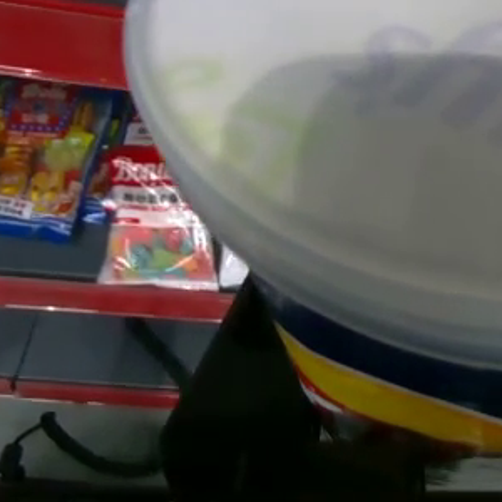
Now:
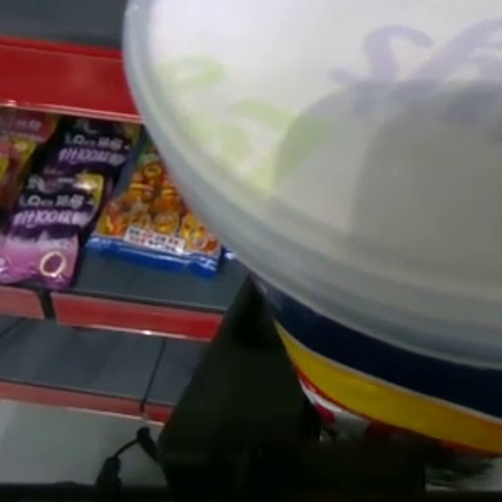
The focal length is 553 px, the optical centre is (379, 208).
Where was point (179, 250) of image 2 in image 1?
[27, 213]
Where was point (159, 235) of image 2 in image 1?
[2, 197]
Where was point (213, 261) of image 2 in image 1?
[67, 225]
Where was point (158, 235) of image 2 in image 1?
[0, 197]
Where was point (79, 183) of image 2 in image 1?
out of view
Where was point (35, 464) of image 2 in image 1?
out of view
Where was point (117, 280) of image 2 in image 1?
out of view
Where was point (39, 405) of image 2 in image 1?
out of view
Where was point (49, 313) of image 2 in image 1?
out of view
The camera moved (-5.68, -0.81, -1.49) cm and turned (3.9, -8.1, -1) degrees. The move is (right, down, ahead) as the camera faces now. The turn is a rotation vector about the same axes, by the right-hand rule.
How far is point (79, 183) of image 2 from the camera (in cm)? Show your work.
Same point in image 1: out of view, so can't triangulate
Depth by eye ~ 70.7 cm
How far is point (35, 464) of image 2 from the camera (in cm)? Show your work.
Same point in image 1: out of view, so can't triangulate
Depth by eye ~ 98.7 cm
